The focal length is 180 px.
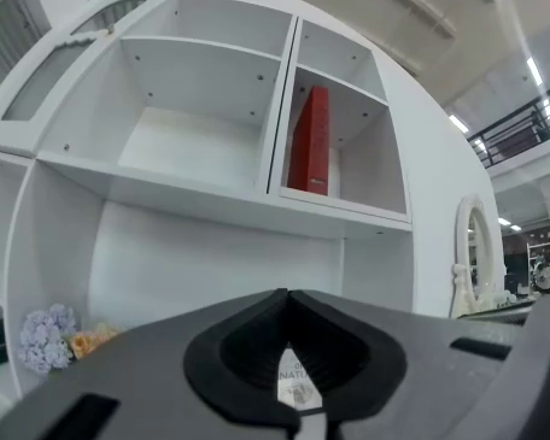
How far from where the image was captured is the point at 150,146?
0.453 metres

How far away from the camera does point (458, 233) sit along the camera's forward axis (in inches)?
27.61

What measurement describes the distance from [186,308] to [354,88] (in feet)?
2.184

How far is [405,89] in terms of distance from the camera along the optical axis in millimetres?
937

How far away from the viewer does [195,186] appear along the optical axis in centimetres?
22.6

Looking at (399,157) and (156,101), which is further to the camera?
(156,101)

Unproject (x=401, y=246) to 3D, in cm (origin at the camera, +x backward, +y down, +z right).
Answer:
(-32.4, 5.9, 25.5)

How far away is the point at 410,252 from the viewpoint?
0.298 metres

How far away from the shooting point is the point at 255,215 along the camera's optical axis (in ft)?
1.078

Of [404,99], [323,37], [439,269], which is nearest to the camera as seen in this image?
[323,37]

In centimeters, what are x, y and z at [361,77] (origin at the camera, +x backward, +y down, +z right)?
(-48.9, -49.9, 29.9)

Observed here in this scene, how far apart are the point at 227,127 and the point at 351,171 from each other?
16.16 inches

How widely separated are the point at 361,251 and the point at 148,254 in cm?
54.3

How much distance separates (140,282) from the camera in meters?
0.399

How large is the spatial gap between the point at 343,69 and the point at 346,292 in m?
0.787

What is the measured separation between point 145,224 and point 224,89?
1.327 feet

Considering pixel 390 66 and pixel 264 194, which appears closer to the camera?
pixel 264 194

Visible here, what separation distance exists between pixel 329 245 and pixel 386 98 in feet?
1.454

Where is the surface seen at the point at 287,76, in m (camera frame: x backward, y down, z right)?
(-0.300, -0.285, 0.021)

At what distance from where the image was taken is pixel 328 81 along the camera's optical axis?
33.5 cm

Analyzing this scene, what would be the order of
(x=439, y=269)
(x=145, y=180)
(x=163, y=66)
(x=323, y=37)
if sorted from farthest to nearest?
(x=439, y=269) → (x=323, y=37) → (x=163, y=66) → (x=145, y=180)

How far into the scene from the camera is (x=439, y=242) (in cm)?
67.2

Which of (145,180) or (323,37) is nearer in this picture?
(145,180)
